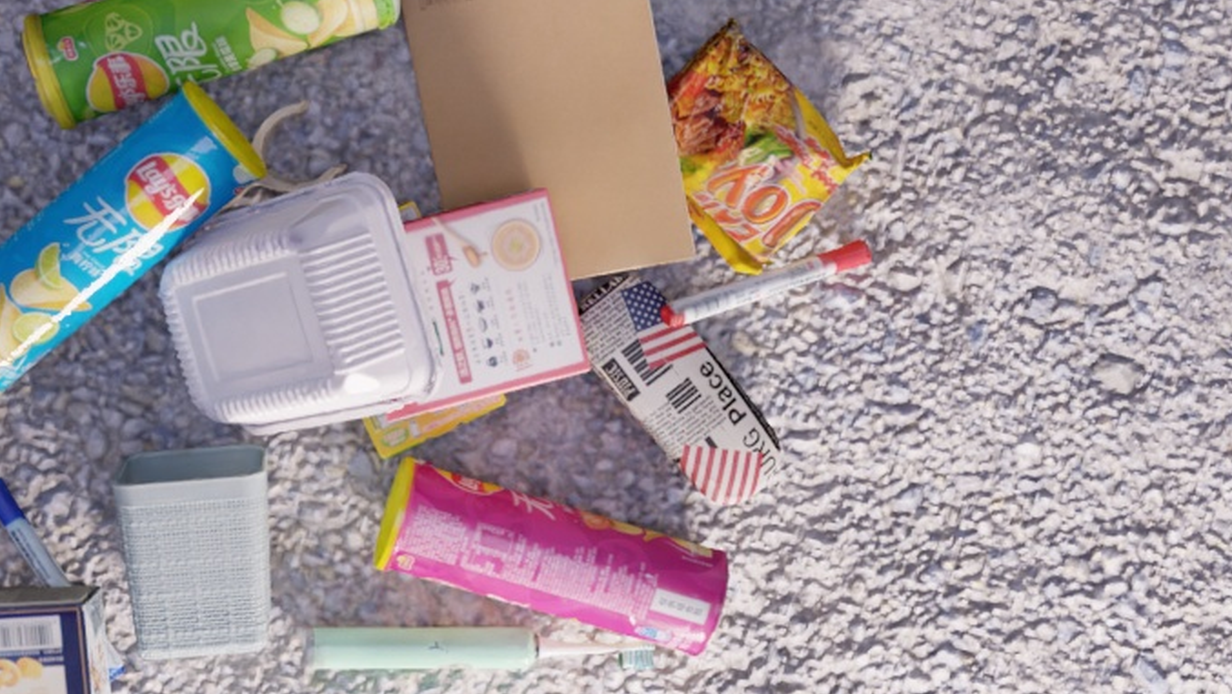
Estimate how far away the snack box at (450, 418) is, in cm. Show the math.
Edge pixels: (404, 203), (497, 409)
Actual size across the view ~ 14.1 cm
Apparent size = sqrt((497 - 404)**2 + (409 - 203)**2) = 226 px
Focal length ~ 1670 px
Depth = focal length * actual size / apparent size = 1670 * 14.1 / 226 = 104.2 cm
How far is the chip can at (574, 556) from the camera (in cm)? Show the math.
Edge pixels: (385, 509), (724, 601)
Actual size across the view ~ 21.7 cm
Apparent size = sqrt((724 - 385)**2 + (601 - 509)**2) = 351 px
Depth = focal length * actual size / apparent size = 1670 * 21.7 / 351 = 103.2 cm
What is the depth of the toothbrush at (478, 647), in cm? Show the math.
Edge pixels: (308, 649), (652, 649)
Actual size across the view ~ 21.9 cm
Apparent size = 652 - 308 = 344 px
Depth = focal length * actual size / apparent size = 1670 * 21.9 / 344 = 106.3 cm
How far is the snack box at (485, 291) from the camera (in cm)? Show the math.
Edge pixels: (384, 414), (588, 364)
Actual size across the view ~ 12.5 cm
Apparent size = sqrt((588 - 384)**2 + (414 - 364)**2) = 210 px
Depth = focal length * actual size / apparent size = 1670 * 12.5 / 210 = 99.4 cm
